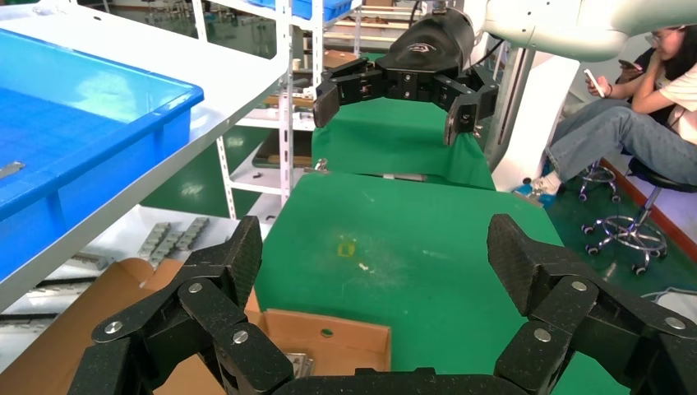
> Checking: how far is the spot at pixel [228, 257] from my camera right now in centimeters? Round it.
12
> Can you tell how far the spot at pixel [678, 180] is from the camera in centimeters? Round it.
158
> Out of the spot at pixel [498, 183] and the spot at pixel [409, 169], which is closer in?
spot at pixel [409, 169]
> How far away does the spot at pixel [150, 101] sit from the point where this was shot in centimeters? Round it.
42
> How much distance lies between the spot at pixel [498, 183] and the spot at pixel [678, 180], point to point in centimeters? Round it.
75
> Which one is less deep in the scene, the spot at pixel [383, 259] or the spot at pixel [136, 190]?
spot at pixel [136, 190]
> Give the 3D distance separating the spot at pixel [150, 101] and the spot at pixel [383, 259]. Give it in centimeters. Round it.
44
